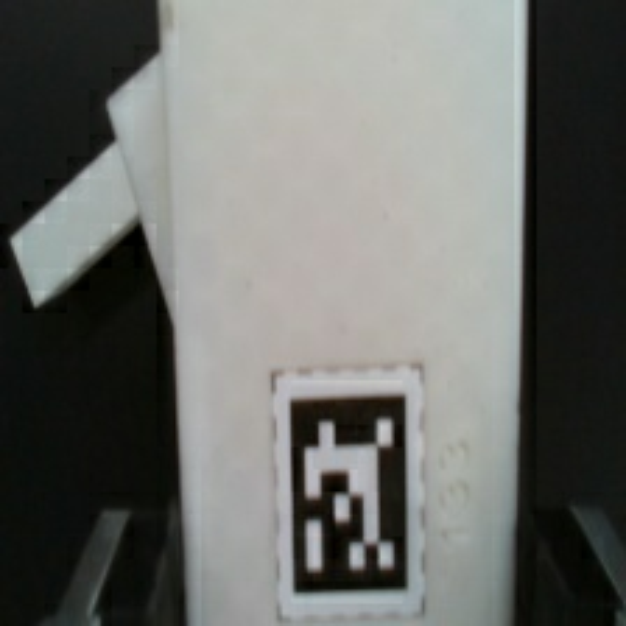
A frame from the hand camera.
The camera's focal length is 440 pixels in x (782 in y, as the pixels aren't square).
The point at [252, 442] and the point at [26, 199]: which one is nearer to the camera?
point at [252, 442]
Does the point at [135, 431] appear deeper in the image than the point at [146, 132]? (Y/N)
Y
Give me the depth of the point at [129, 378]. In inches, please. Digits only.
9.4
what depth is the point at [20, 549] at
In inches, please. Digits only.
9.7
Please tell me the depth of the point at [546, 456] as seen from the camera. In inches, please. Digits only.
10.2
